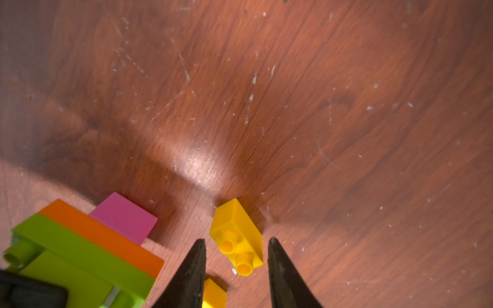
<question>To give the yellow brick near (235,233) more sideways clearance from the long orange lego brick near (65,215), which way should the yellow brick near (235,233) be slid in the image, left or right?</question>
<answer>Right.</answer>
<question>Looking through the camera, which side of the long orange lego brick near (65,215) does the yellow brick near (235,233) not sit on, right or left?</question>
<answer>Left.</answer>
